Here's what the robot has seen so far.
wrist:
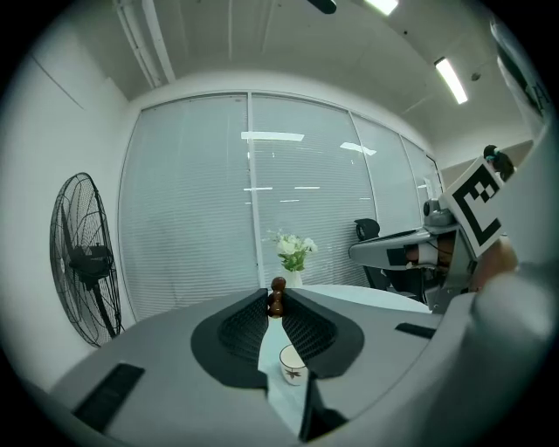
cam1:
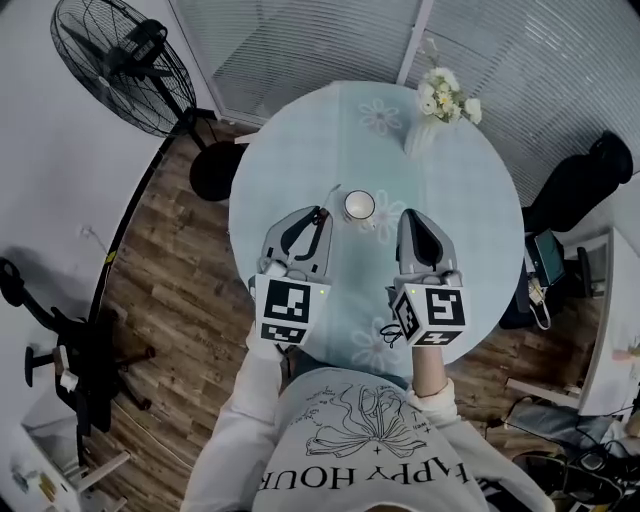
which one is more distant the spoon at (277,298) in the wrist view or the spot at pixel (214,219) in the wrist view the spot at pixel (214,219) in the wrist view
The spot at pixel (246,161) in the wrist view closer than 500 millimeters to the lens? nope
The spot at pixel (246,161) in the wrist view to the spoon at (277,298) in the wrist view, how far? roughly 930 millimeters
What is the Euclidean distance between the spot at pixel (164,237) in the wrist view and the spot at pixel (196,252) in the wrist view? roughly 256 millimeters
